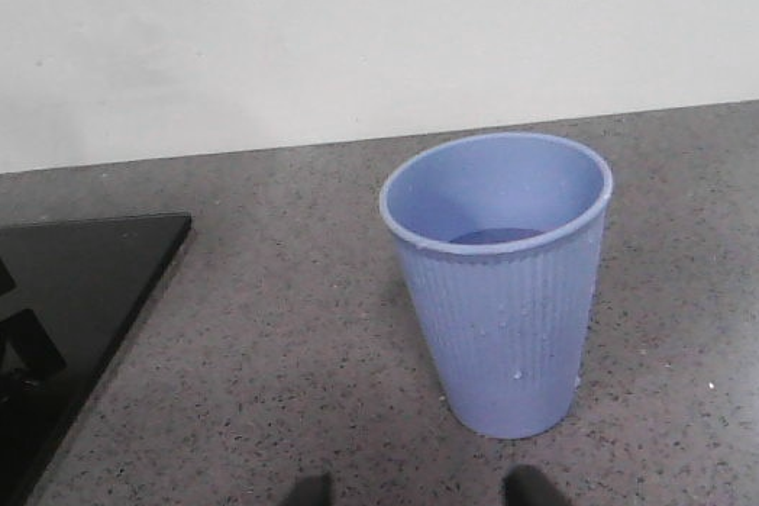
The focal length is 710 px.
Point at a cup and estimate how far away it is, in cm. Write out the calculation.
Location: (494, 218)
Endpoints: (456, 415), (506, 132)
Size in the image = sqrt((506 - 456)**2 + (415 - 132)**2) = 287 px
Real size ~ 11.9 cm
Depth = focal length * real size / size in the image = 710 * 11.9 / 287 = 29.4 cm
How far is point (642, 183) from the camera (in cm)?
44.4
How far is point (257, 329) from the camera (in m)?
0.388
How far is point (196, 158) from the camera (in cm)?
56.5
